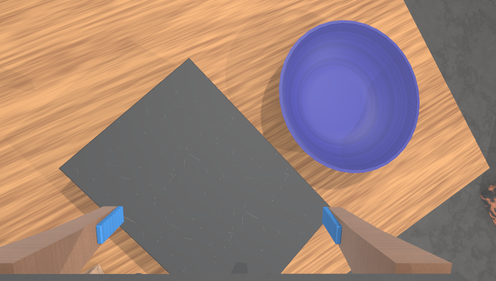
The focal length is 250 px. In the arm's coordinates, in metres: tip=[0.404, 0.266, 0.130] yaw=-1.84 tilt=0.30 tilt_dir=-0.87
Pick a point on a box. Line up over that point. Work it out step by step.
Box: at (198, 182)
Spot straight below the gripper: (213, 192)
Gap right in the picture ≈ -0.013 m
Gap up in the picture ≈ 0.009 m
Picture right, in the arm's axes = (cos(yaw), sin(yaw)) = (cos(-1.84), sin(-1.84)) = (-0.266, -0.964)
Picture up, in the arm's axes = (-sin(yaw), cos(yaw)) = (0.964, -0.266)
Move = gap right × picture right + gap up × picture up = -0.013 × (-0.266, -0.964) + 0.009 × (0.964, -0.266) = (0.012, 0.010) m
Target = tip + move = (0.404, 0.266) + (0.012, 0.010) = (0.416, 0.276) m
Length of the move = √(0.012² + 0.010²) = 0.016 m
Lined up already (within 0.02 m)? 0.016 < 0.02, so yes
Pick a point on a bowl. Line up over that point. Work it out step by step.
Bowl: at (349, 96)
Spot straight below the gripper: (213, 192)
Gap right in the picture ≈ 0.155 m
Gap up in the picture ≈ 0.101 m
Picture right, in the arm's axes = (cos(yaw), sin(yaw)) = (cos(-1.84), sin(-1.84)) = (-0.266, -0.964)
Picture up, in the arm's axes = (-sin(yaw), cos(yaw)) = (0.964, -0.266)
Move = gap right × picture right + gap up × picture up = 0.155 × (-0.266, -0.964) + 0.101 × (0.964, -0.266) = (0.056, -0.176) m
Target = tip + move = (0.404, 0.266) + (0.056, -0.176) = (0.460, 0.090) m
Length of the move = √(0.056² + (-0.176)²) = 0.185 m
Lined up already (within 0.02 m)? 0.185 ≥ 0.02, so no
